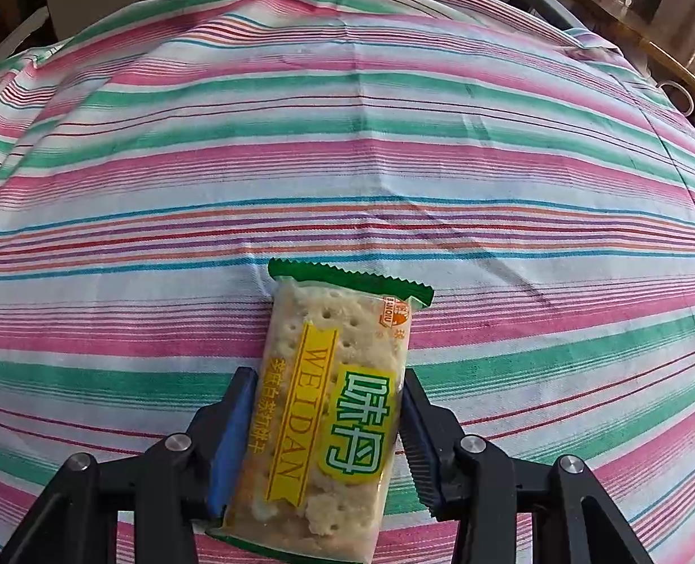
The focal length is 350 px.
> Please compare the green-edged cracker packet at [331, 416] and the striped tablecloth at [326, 173] and say which is nearer to the camera.
The green-edged cracker packet
> distance camera the spot at [164, 79]
I need it in inches. A rough figure will do. Don't use digits.
Seven inches
> What's the camera depth reading for the spot at [331, 27], in inches? A rough figure will do. Don't use digits.
Nine inches
> Which of the two, the spot at [151, 460] or the spot at [452, 209], is further from the camera?
The spot at [452, 209]
> Between the spot at [450, 281] and the spot at [501, 190], which is nearer the lens?
The spot at [450, 281]
> Depth reading at the spot at [574, 360], in inches? A rough figure will do. Don't use digits.
Five inches
> Give an estimate of the distance between the green-edged cracker packet at [331, 416] and the striped tablecloth at [326, 173]. I need it in inches. A rough figure will do. Don't use digits.
Four inches
